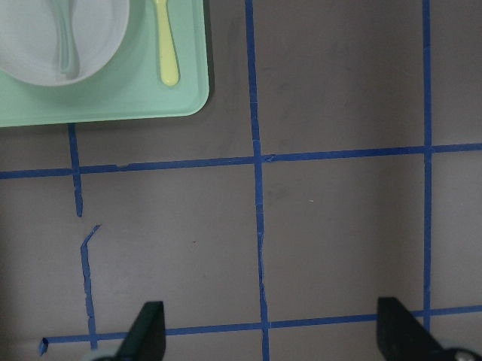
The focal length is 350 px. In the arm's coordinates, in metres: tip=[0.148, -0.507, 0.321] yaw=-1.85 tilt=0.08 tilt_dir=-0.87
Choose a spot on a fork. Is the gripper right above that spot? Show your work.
Fork: pixel (165, 46)
Where the gripper would land: (243, 214)
Offset right in the image ~ -0.096 m
Offset up in the image ~ 0.224 m
Image right, in the arm's axes = (cos(yaw), sin(yaw)) = (cos(-1.85), sin(-1.85)) = (-0.276, -0.961)
Image up, in the arm's axes = (-sin(yaw), cos(yaw)) = (0.961, -0.276)
Move = offset right * image right + offset up * image up = -0.096 * (-0.276, -0.961) + 0.224 * (0.961, -0.276) = (0.242, 0.030) m
New position = tip + move = (0.148, -0.507) + (0.242, 0.030) = (0.390, -0.477) m
Length of the move = sqrt(0.242**2 + 0.030**2) = 0.244 m
Lined up (within 0.02 m)? 0.244 >= 0.02, so no
